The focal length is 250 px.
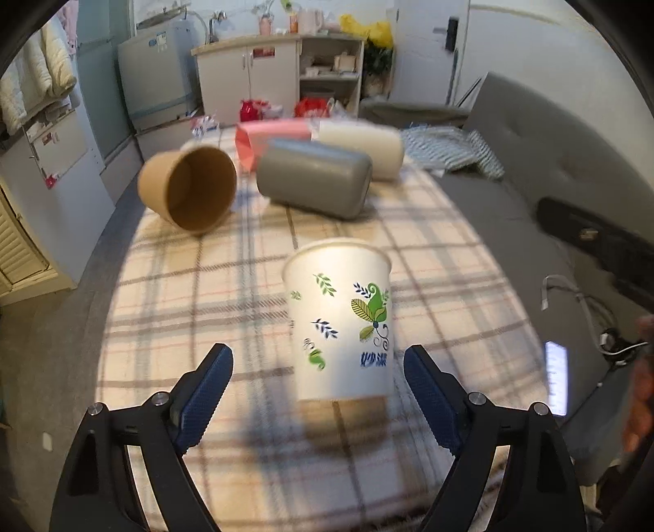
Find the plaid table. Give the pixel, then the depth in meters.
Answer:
(196, 287), 0.200 meters

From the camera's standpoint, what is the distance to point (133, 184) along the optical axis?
1.330m

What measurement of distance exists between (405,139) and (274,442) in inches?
40.60

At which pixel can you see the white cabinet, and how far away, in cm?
(249, 78), 131.2 cm

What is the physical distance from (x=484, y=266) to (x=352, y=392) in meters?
0.207

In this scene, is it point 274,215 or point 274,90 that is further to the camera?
point 274,90

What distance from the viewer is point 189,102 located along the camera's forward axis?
131.5cm

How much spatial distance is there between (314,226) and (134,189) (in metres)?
1.701

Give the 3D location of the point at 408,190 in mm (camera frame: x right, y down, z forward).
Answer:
(118, -117, 297)

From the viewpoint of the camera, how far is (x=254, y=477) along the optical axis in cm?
11.7

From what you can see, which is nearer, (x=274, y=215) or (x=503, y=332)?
(x=503, y=332)

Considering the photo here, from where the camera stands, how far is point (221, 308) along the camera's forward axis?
0.621ft

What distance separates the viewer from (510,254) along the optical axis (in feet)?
1.730

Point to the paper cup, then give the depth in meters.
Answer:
(341,323), 0.120 meters

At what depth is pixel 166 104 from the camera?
1215 mm

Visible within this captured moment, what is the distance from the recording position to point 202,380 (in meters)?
0.080

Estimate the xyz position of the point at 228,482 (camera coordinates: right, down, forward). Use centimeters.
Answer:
(-5.6, 12.7, 11.2)

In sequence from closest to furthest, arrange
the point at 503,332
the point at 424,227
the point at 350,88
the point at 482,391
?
the point at 482,391 → the point at 503,332 → the point at 424,227 → the point at 350,88

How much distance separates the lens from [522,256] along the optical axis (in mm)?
527

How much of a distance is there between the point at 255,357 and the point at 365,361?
0.086 metres
